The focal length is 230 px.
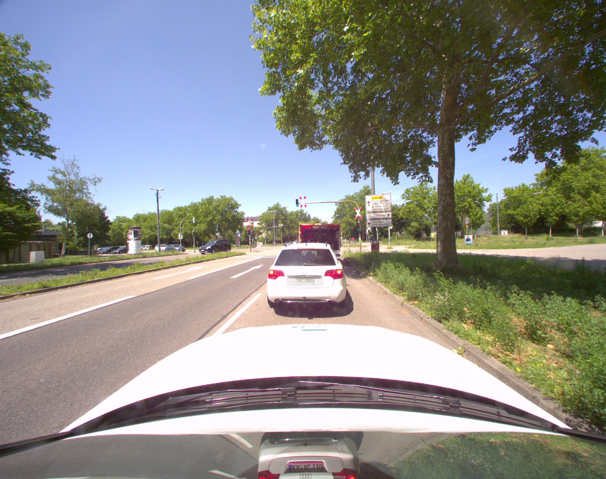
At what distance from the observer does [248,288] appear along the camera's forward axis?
23.0 feet

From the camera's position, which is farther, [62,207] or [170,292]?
[62,207]

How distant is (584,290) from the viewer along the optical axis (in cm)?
508

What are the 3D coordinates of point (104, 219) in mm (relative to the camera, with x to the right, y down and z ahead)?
(-33406, -3059, 37302)

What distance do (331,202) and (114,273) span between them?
62.8 feet

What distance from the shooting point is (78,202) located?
96.8 ft

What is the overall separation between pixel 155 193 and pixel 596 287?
4597cm

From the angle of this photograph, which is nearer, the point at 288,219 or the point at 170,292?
the point at 170,292

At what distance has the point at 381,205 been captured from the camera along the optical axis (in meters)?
18.2

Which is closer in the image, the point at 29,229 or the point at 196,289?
the point at 196,289

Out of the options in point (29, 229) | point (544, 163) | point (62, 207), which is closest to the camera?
point (544, 163)

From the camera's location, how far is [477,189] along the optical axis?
47.1 meters

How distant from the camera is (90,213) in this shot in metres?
31.1

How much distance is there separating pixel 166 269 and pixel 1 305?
718cm

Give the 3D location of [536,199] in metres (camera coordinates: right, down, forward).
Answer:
(45.86, -7.60, 45.34)

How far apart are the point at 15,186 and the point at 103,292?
1262 centimetres

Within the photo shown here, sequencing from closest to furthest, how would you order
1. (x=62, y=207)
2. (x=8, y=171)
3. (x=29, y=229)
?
(x=8, y=171) < (x=29, y=229) < (x=62, y=207)

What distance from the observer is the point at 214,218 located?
224ft

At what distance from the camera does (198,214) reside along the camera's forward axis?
68978mm

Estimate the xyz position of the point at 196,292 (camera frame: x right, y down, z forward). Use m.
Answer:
(-3.25, 1.58, 6.63)

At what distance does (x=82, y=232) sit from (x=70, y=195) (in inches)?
215

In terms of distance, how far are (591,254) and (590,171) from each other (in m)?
43.0

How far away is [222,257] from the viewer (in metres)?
20.2
